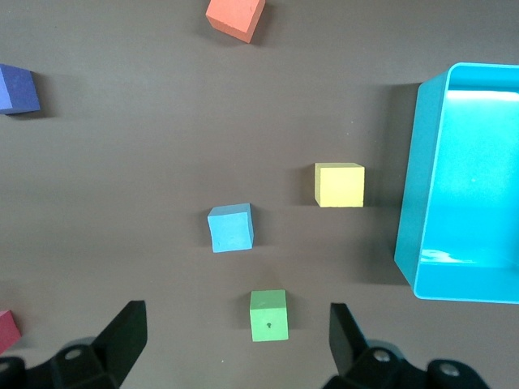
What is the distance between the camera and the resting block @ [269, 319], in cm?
51.6 cm

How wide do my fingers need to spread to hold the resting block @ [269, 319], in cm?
5.9 cm

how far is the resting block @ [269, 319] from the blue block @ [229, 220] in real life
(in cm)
18.3 cm

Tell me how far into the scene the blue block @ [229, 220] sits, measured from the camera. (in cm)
47.3 cm

